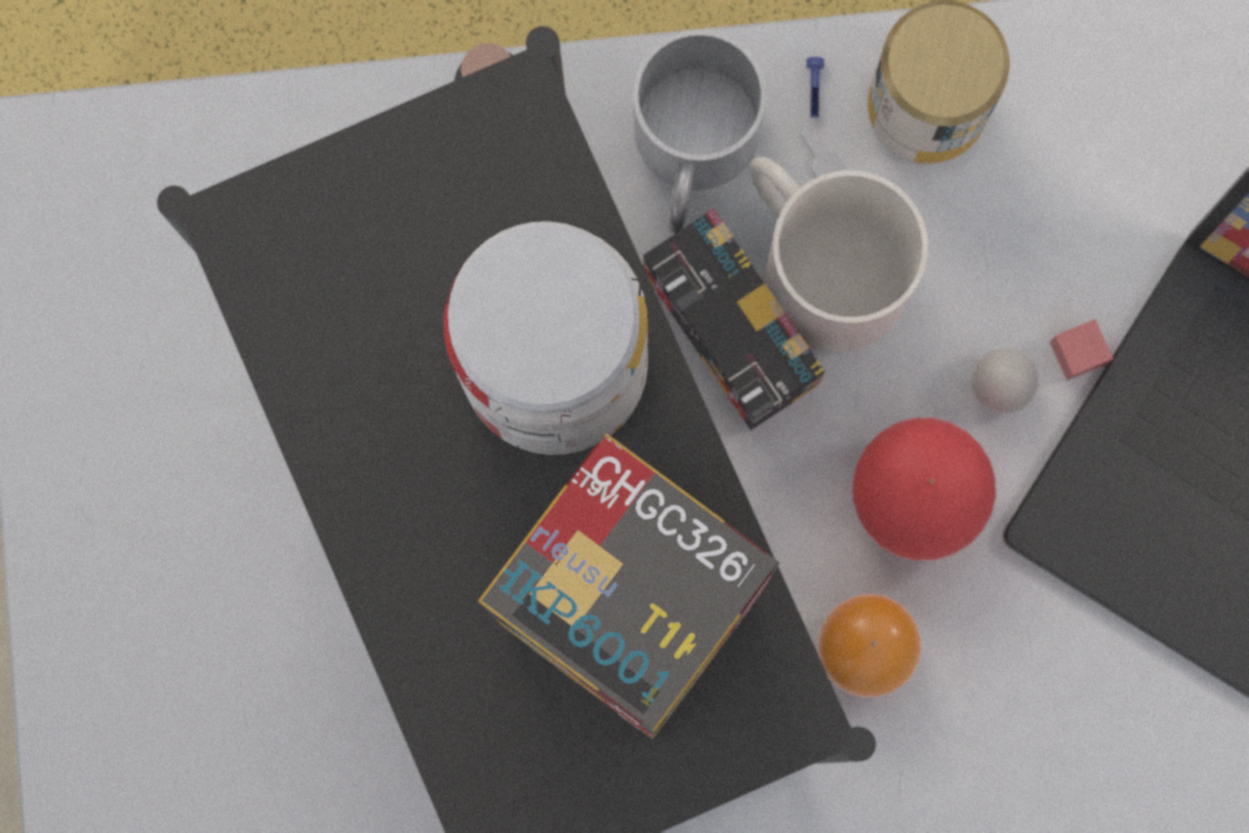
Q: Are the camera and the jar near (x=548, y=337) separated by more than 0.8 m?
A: yes
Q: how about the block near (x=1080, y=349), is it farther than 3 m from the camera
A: no
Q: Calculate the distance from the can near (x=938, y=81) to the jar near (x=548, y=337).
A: 0.64 m
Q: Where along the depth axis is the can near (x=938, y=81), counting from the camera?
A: 1.61 m
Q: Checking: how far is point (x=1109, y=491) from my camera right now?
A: 1.68 m
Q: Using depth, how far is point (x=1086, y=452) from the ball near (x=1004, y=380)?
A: 0.07 m
